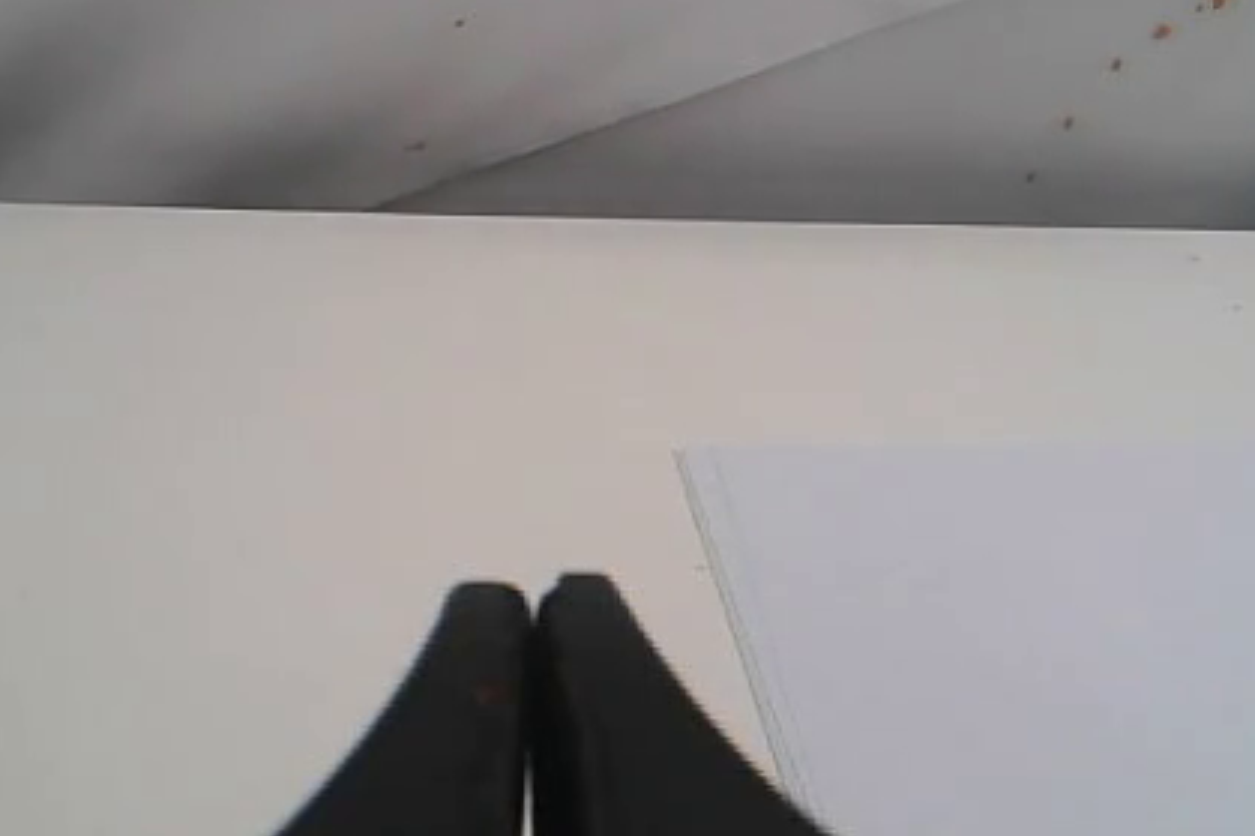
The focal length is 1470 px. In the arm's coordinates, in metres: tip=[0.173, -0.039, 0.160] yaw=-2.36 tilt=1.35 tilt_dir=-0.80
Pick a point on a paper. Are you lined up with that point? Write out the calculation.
Paper: pixel (1121, 672)
Where the gripper would land if lowered vertically: below the image
Error right in the image ≈ 0.194 m
Error up in the image ≈ 0.238 m
Image right, in the arm's axes = (cos(yaw), sin(yaw)) = (cos(-2.36), sin(-2.36)) = (-0.710, -0.704)
Image up, in the arm's axes = (-sin(yaw), cos(yaw)) = (0.704, -0.710)
Move = error right * image right + error up * image up = 0.194 * (-0.710, -0.704) + 0.238 * (0.704, -0.710) = (0.030, -0.306) m
New position = tip + move = (0.173, -0.039) + (0.030, -0.306) = (0.203, -0.345) m
Length of the move = sqrt(0.030^2 + (-0.306)^2) = 0.307 m
Lined up (within 0.02 m)? 0.307 >= 0.02, so no
